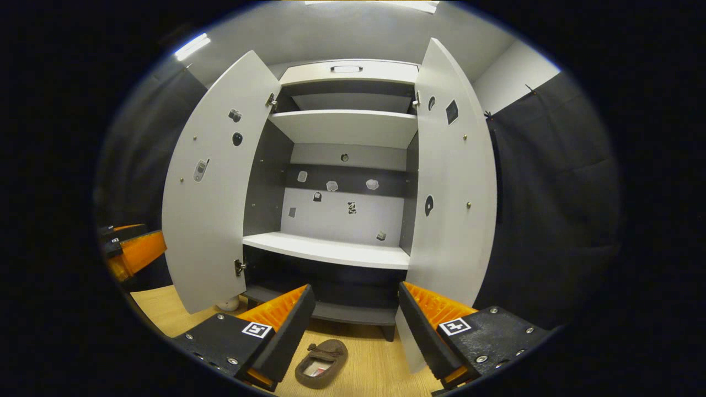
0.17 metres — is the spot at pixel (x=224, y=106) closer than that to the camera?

Nope

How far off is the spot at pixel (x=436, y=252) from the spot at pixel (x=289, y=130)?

641 millimetres

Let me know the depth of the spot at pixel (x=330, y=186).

742 millimetres

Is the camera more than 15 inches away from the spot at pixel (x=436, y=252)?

Nope

